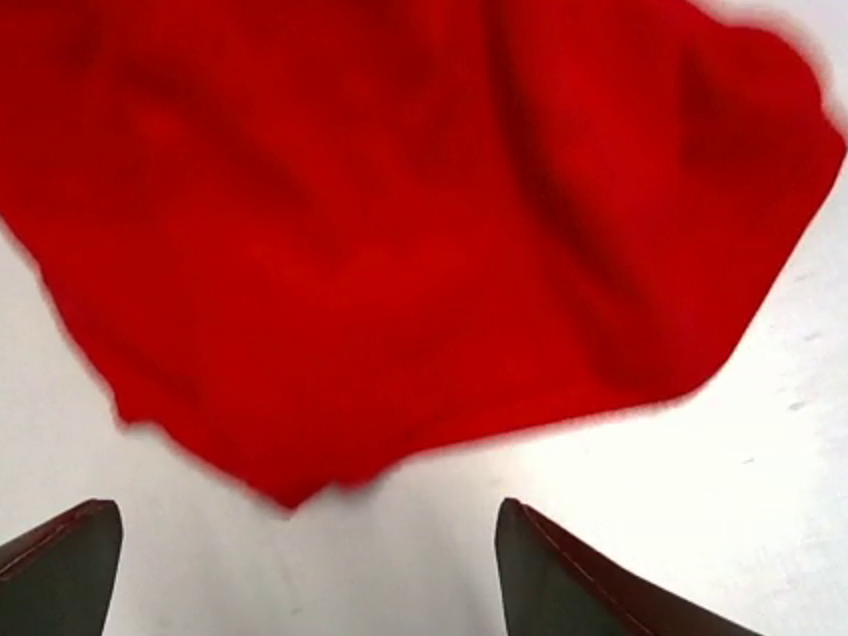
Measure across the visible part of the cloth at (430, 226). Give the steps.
Physical size ≈ 28.0 cm
Opposite edges: (7, 226), (807, 226)
Size in pixels = 807 − 7 = 800 px
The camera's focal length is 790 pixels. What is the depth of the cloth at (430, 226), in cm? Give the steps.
Depth = focal length × physical size / size in pixels = 790 × 28.0 / 800 = 27.6 cm
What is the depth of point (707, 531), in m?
0.253
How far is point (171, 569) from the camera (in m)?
0.293
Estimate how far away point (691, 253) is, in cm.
25.3
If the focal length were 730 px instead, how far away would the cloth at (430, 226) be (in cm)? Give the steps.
Depth = focal length × physical size / size in pixels = 730 × 28.0 / 800 = 25.6 cm
